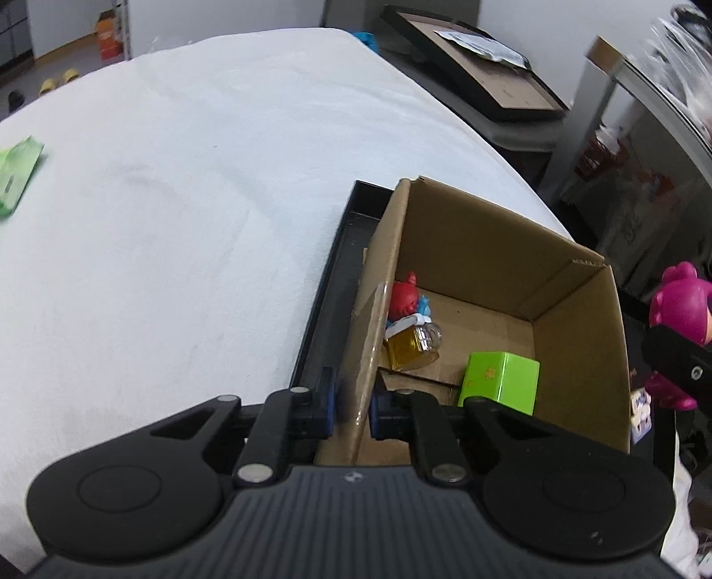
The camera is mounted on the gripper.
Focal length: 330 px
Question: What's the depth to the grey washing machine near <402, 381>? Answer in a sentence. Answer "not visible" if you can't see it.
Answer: not visible

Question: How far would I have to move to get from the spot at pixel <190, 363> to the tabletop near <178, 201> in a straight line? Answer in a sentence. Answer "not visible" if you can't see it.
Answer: The distance is about 13.5 centimeters.

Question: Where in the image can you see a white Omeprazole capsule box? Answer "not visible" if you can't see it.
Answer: not visible

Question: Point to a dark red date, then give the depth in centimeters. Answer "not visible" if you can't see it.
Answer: not visible

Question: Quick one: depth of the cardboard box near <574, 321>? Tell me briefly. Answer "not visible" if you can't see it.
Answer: 18.6 centimeters.

